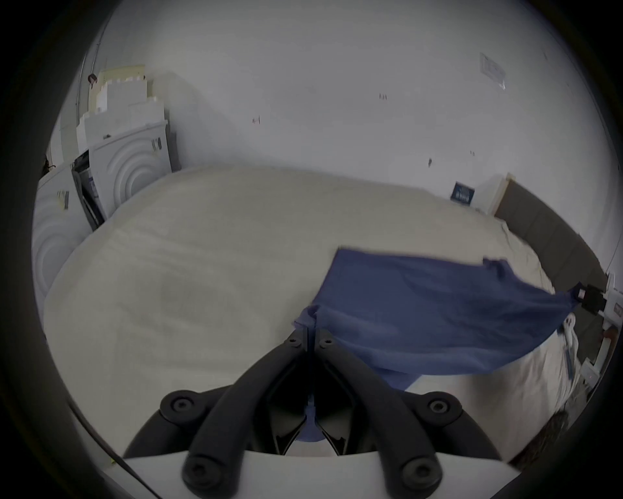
Which is at a greater distance from the camera, pixel column 344, row 161 or pixel column 234, row 305? Use a full sentence. Out of pixel column 344, row 161 and pixel column 234, row 305, the one further from the camera is pixel column 344, row 161.
Give me the depth of pixel column 268, row 284. No need to be exact. Use a full sentence. The camera sees pixel column 268, row 284 at a depth of 31 cm.
How far does pixel column 258, row 150 sit from pixel column 234, row 305? No need to be exact. Use a full sentence. The distance separating pixel column 234, row 305 and pixel column 258, row 150 is roughly 94 cm.
distance camera pixel column 378, row 143
No need to be exact. Use a full sentence. Pixel column 378, row 143 appears at a camera distance of 82 cm.
Distance of pixel column 258, row 150 from the lens? No need to be exact. Use a full sentence. The camera sees pixel column 258, row 150 at a depth of 92 cm.
Estimate, in the real 3D scene, the distance from pixel column 462, row 208 to pixel column 268, row 284. No need to be exact. Use a full sentence. As the crow flies, pixel column 462, row 208 to pixel column 268, row 284 is 106 cm.
Check whether the distance from the camera to pixel column 462, row 208 is below 60 cm. Answer yes or no. no
What depth does the camera see pixel column 451, row 144 at? No need to be exact. Use a full sentence. The distance between the lens and pixel column 451, row 144 is 72 cm.
